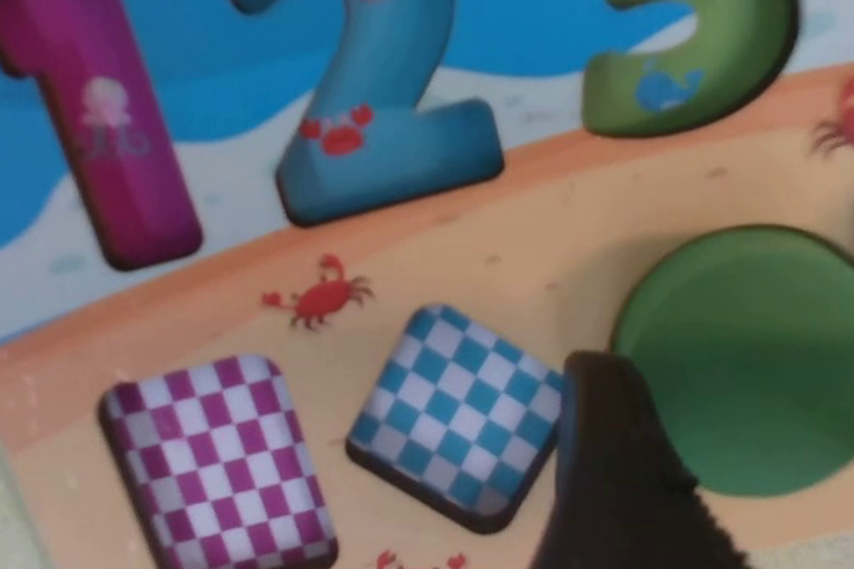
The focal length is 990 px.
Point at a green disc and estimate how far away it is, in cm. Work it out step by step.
Pixel: (763, 362)
Opposite edges: (696, 239), (840, 466)
Size in the image = sqrt((840 - 696)**2 + (466 - 239)**2) = 269 px
True size ~ 3.2 cm
Distance = focal length * true size / size in the image = 990 * 3.2 / 269 = 11.8 cm
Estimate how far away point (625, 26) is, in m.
0.114
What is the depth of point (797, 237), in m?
0.117
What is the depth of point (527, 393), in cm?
12.8
